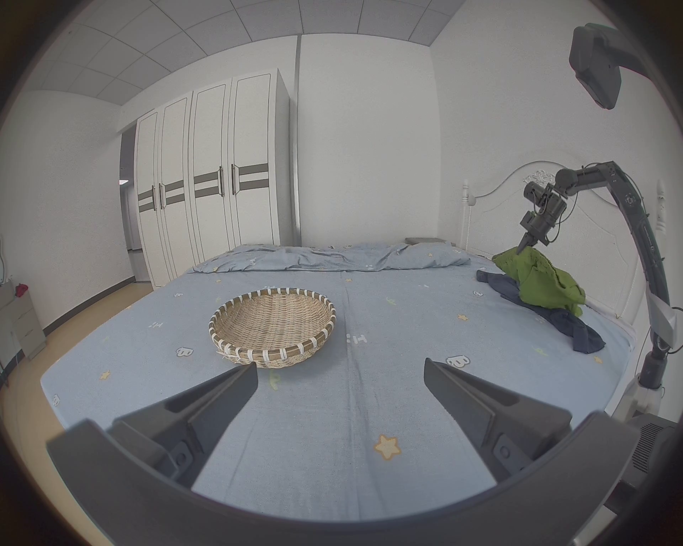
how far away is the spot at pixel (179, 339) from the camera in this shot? approximately 37.5 cm
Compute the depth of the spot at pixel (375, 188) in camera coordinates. approximately 178.0 cm
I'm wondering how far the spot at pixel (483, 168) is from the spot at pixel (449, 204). approximately 59.8 cm
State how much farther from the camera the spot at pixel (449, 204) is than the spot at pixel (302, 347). approximately 135.2 cm
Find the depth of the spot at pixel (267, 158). approximately 118.7 cm
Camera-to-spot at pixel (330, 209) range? approximately 183.3 cm
